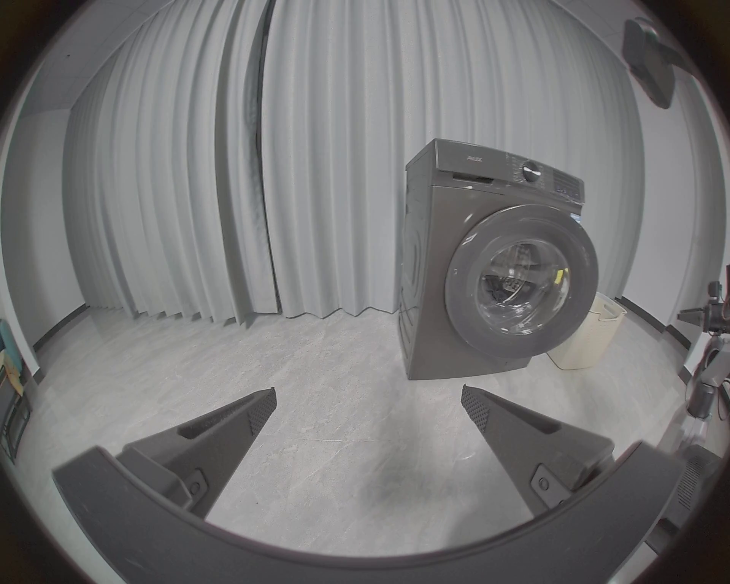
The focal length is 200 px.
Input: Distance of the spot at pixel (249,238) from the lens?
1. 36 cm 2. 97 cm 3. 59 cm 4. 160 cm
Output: 2. 97 cm
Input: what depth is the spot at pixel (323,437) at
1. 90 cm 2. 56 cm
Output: 2. 56 cm
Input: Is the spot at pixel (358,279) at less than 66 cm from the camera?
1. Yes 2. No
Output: 2. No
